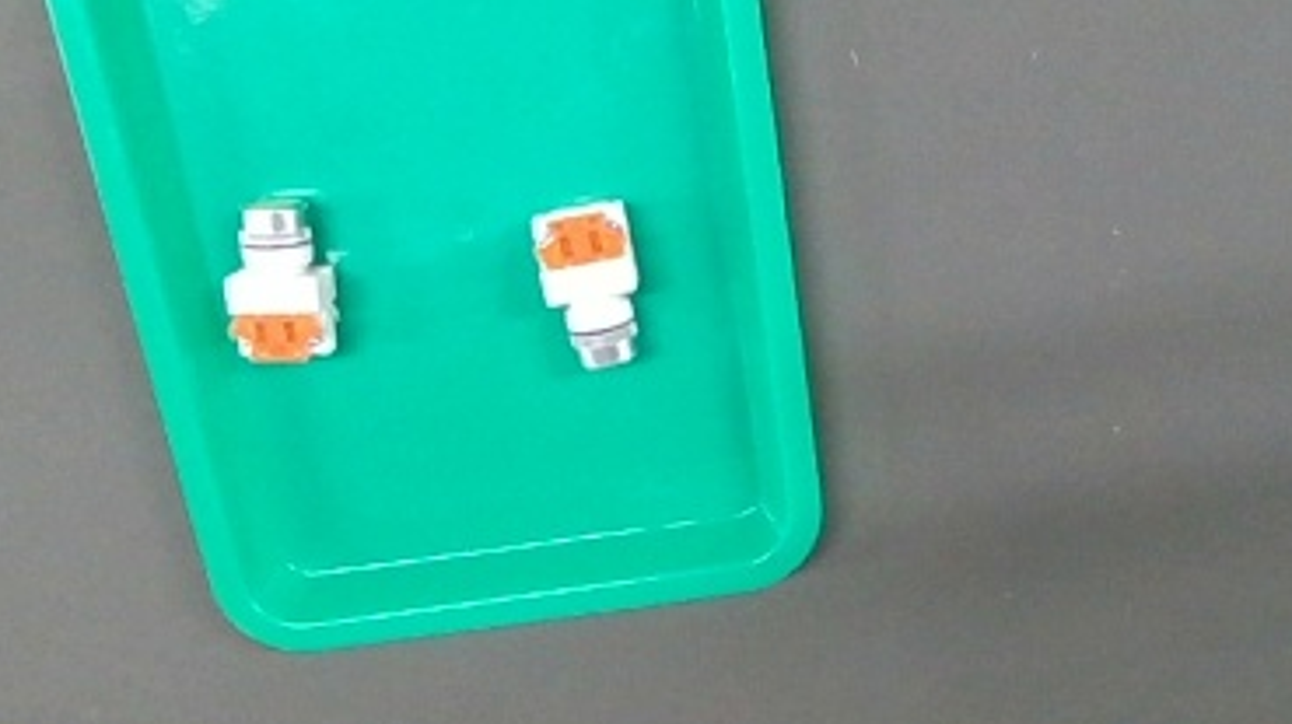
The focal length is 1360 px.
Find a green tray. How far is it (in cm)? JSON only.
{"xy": [439, 12], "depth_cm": 53.6}
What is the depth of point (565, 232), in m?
0.537
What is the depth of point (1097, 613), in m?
0.625
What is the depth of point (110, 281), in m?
0.566
